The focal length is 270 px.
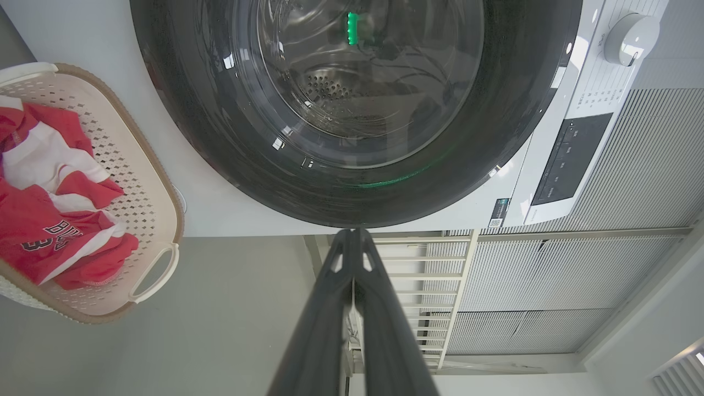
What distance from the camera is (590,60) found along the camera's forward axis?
0.307 metres

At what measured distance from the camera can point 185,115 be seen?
33.5 cm

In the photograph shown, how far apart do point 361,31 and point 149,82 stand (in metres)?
0.288

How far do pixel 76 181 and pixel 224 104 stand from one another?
24.7cm

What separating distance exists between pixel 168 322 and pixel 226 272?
0.241 metres

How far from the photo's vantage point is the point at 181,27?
0.284 meters

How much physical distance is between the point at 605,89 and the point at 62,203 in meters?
0.716

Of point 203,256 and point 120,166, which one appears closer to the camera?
point 120,166

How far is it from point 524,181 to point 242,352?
94.3cm

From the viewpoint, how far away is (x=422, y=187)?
15.15 inches

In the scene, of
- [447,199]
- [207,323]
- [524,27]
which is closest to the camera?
[524,27]

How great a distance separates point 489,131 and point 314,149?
24.3cm

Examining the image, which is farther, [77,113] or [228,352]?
[228,352]

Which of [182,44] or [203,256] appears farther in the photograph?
[203,256]

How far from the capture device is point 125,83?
0.349m

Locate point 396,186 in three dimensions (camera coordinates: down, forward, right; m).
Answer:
(-0.008, 0.392, 0.065)

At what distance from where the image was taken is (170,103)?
32.8cm

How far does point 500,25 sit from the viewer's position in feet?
0.901

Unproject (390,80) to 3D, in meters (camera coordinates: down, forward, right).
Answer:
(-0.150, 0.358, 0.052)

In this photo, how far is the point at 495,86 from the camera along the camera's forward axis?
1.008 feet

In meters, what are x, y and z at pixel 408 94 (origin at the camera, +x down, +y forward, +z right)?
(-0.131, 0.359, 0.076)

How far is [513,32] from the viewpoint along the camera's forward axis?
0.274m

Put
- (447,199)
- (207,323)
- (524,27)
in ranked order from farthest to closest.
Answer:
(207,323) > (447,199) > (524,27)
